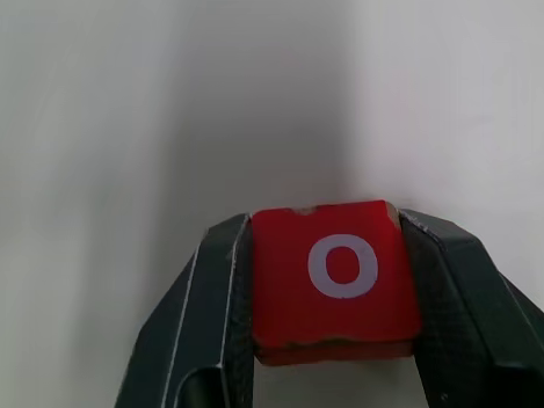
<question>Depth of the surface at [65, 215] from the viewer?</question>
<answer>116 mm</answer>
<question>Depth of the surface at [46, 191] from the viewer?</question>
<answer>118 mm</answer>
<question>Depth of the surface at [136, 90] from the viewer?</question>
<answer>122 mm</answer>
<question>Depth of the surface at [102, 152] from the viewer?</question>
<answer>119 mm</answer>
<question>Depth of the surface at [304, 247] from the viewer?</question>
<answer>91 mm</answer>
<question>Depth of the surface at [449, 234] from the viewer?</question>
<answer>78 mm</answer>
